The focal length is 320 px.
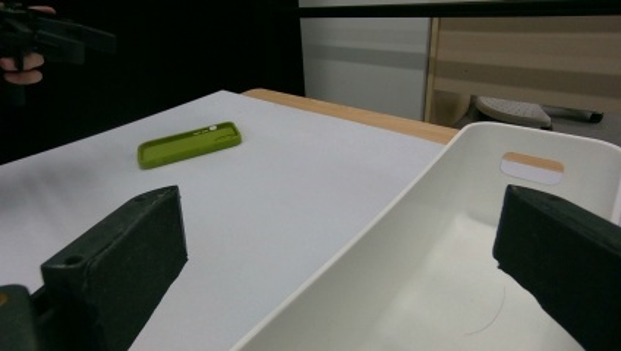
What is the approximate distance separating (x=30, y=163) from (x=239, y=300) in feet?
1.581

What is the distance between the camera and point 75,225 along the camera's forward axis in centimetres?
34.8

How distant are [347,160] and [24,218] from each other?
1.292 ft

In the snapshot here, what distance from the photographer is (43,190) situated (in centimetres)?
42.2

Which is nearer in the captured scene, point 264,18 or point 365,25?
point 264,18

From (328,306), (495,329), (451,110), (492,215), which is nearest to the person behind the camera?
(328,306)

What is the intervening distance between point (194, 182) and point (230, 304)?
0.205m

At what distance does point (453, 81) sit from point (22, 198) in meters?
1.482

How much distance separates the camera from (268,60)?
1.452 m

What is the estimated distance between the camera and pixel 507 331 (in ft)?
0.663

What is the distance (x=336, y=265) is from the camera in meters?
0.149

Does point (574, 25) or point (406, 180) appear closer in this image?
point (406, 180)

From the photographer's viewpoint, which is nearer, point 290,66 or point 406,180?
point 406,180

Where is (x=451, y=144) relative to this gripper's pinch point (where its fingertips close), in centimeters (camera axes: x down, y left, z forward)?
(-3.1, -9.4, 11.6)

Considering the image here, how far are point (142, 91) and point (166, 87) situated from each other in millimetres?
84

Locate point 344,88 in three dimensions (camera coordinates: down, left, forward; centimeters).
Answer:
(-48.3, -19.7, 174.7)

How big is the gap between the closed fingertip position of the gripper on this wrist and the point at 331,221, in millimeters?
206

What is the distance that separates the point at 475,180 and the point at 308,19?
1.661 metres

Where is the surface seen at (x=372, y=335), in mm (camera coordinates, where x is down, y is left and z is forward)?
(105, -42, 208)

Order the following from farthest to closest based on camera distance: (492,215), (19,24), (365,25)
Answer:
(365,25) → (19,24) → (492,215)

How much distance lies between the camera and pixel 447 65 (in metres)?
1.381

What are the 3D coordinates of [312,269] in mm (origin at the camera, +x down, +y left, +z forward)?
(78, -3, 264)

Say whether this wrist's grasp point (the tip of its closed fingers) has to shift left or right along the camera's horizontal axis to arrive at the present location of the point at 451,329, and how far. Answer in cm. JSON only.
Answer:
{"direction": "right", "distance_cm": 8.5}

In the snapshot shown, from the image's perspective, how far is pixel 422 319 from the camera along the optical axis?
0.705 feet

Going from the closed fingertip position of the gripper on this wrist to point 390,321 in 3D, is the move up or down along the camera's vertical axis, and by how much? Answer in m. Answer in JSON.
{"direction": "down", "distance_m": 0.091}

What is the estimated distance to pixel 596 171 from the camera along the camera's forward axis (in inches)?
8.48

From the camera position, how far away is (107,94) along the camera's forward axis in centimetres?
97.0
